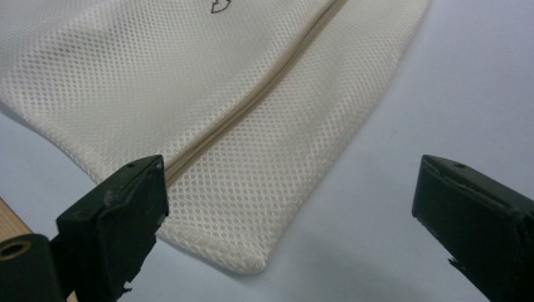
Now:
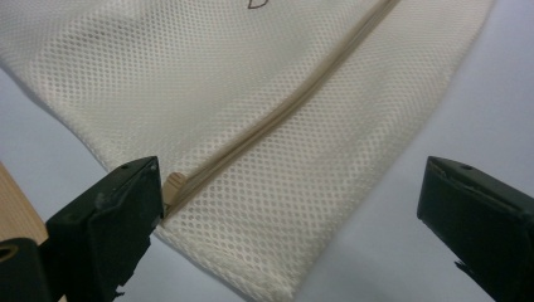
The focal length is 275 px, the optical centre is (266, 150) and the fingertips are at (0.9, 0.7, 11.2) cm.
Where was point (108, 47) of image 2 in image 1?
[80, 59]
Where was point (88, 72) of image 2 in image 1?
[62, 84]
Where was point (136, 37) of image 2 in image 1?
[106, 47]
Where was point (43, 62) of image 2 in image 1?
[16, 78]
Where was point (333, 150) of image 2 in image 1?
[295, 132]
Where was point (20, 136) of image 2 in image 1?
out of view
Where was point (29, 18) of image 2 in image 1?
out of view
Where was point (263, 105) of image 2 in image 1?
[230, 98]
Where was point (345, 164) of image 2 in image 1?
[307, 143]
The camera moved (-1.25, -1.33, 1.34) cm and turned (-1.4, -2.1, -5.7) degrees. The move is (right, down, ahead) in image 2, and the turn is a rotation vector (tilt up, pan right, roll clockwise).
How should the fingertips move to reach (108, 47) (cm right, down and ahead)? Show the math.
In image 1: (80, 59)
Lens distortion: small
Without the rotation = (80, 59) rotated by (1.4, 2.1, 5.7) degrees = (103, 36)
Disparity in y = 36 - 47 = -11 px
Pixels from centre = 36 - 150 = -114 px
Depth = (focal length · move down - pixels from centre · move ahead) / disparity = (275 · (-1.33) - (-114) · 1.34) / (-11) = (-365.75 - (-152.76)) / (-11) = -212.99 / (-11) = 19.4 cm
Right of the camera = (x - centre x) · depth / focal length = (108 - 266) · 19.4 / 275 = -11.1 cm
Down from the camera = (y - centre y) · depth / focal length = (47 - 150) · 19.4 / 275 = -7.3 cm
From the fingertips = (right, down, depth) - fingertips = (-11.1, -7.3, 19.4) - (0.9, 0.7, 11.2) = (-12.0, -8.0, 8.2) cm
Between the fingers? no
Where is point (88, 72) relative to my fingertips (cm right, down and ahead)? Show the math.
In image 1: (62, 84)
Lens distortion: small
Without the rotation = (62, 84) rotated by (1.4, 2.1, 5.7) degrees = (84, 60)
Disparity in y = 60 - 72 = -12 px
Pixels from centre = 60 - 150 = -90 px
Depth = (focal length · move down - pixels from centre · move ahead) / disparity = (275 · (-1.33) - (-90) · 1.34) / (-12) = (-365.75 - (-120.6)) / (-12) = -245.15 / (-12) = 20.4 cm
Right of the camera = (x - centre x) · depth / focal length = (88 - 266) · 20.4 / 275 = -13.2 cm
Down from the camera = (y - centre y) · depth / focal length = (72 - 150) · 20.4 / 275 = -5.8 cm
From the fingertips = (right, down, depth) - fingertips = (-13.2, -5.8, 20.4) - (0.9, 0.7, 11.2) = (-14.1, -6.5, 9.2) cm
Between the fingers? no
